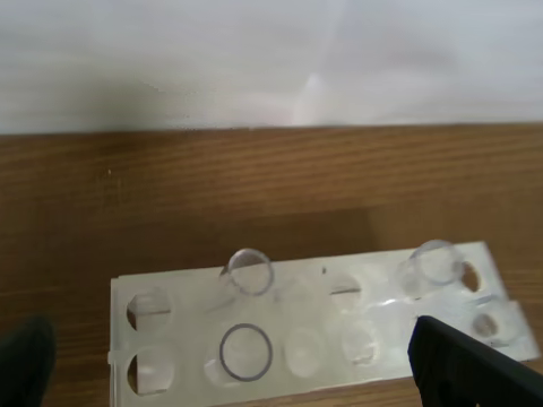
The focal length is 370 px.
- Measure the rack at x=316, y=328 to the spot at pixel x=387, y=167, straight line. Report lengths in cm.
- Around 19.6 centimeters.
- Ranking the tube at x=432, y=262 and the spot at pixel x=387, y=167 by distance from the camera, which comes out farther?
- The spot at pixel x=387, y=167 sits farther back.
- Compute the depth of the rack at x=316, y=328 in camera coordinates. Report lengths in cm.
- About 16.0 centimeters from the camera.
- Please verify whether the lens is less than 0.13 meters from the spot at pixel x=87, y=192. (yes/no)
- no
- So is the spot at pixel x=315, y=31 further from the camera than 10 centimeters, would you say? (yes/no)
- yes
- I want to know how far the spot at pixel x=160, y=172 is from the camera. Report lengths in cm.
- About 27.3 centimeters from the camera.
